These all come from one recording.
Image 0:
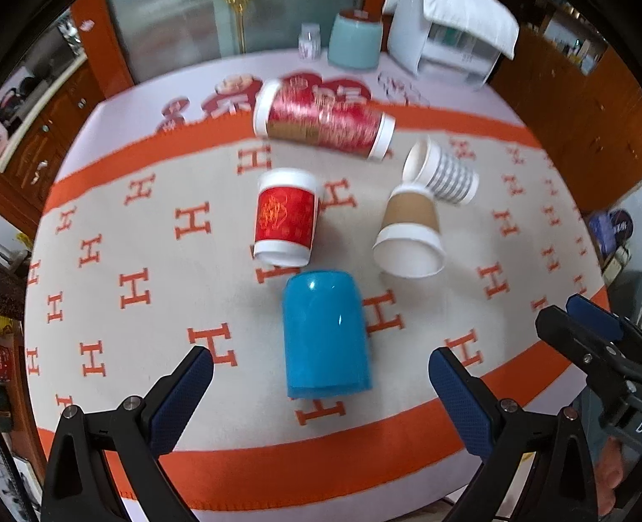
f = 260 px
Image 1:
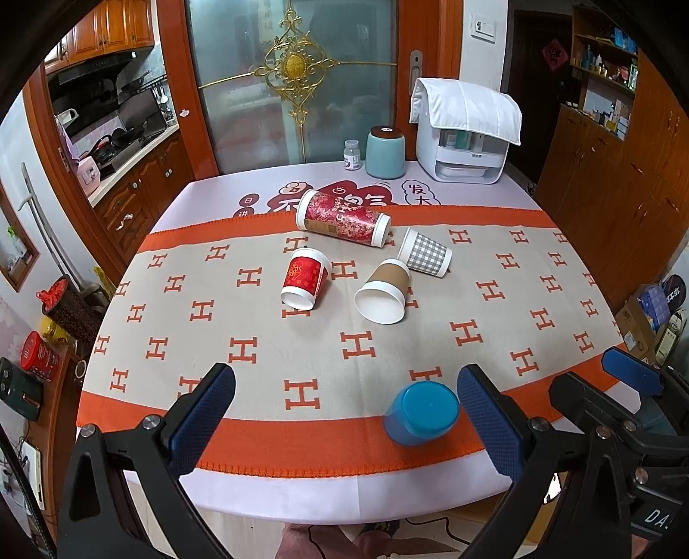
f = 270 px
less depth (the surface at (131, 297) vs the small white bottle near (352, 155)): the surface at (131, 297)
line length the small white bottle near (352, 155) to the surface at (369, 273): 439 mm
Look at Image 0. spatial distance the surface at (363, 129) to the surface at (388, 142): 36 mm
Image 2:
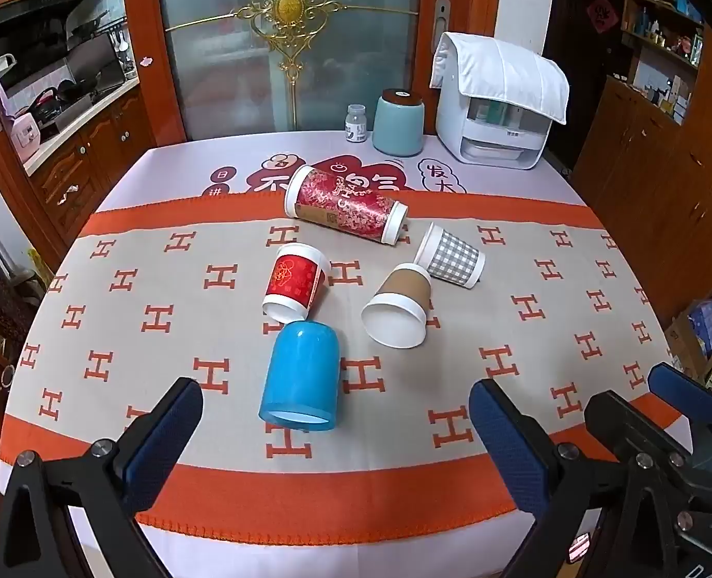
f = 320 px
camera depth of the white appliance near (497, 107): 588 mm
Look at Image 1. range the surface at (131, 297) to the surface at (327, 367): 473 mm
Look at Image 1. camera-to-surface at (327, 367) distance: 370 mm
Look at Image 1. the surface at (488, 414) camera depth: 82 mm
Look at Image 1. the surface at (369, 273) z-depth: 480 mm
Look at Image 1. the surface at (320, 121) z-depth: 732 mm
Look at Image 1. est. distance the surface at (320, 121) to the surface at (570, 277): 854 mm
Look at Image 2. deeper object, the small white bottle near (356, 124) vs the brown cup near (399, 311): the small white bottle
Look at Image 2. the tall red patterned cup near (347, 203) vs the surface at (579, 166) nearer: the tall red patterned cup near (347, 203)
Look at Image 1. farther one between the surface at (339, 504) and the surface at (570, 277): the surface at (570, 277)
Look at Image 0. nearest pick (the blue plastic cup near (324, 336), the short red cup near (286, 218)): the blue plastic cup
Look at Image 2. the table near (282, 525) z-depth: 243 mm
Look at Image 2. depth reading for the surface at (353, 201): 444 mm
